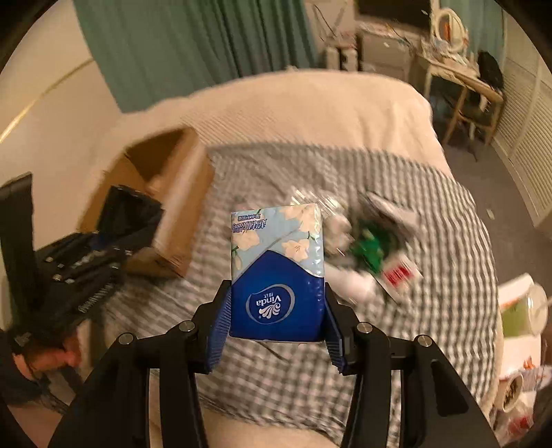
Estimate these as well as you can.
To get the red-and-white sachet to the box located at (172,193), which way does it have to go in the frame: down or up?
Up
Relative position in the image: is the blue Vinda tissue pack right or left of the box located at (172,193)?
Right
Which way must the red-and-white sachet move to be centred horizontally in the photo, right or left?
Left
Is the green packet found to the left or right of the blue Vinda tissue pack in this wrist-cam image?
Right
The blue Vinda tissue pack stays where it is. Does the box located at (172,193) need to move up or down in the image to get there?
Down
